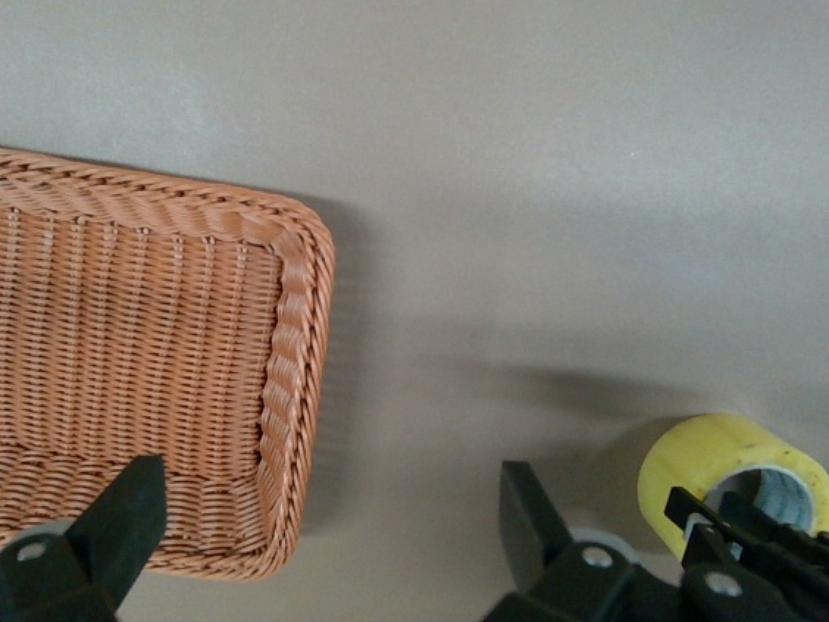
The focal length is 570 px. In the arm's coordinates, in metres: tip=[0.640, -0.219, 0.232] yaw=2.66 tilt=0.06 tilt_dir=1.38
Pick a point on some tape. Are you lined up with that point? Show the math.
Tape: at (718, 452)
Where the gripper would land: (348, 316)
Offset right in the picture: about 0.243 m
Offset up in the picture: about -0.091 m
Picture right, in the arm's axes = (cos(yaw), sin(yaw)) = (cos(2.66), sin(2.66)) = (-0.886, 0.463)
Picture up, in the arm's axes = (-sin(yaw), cos(yaw)) = (-0.463, -0.886)
Move = offset right * picture right + offset up * picture up = 0.243 * (-0.886, 0.463) + (-0.091) * (-0.463, -0.886) = (-0.173, 0.193) m
New position = tip + move = (0.640, -0.219) + (-0.173, 0.193) = (0.467, -0.026) m
Length of the move = sqrt((-0.173)^2 + 0.193^2) = 0.259 m
Lined up (within 0.02 m)? 0.259 >= 0.02, so no
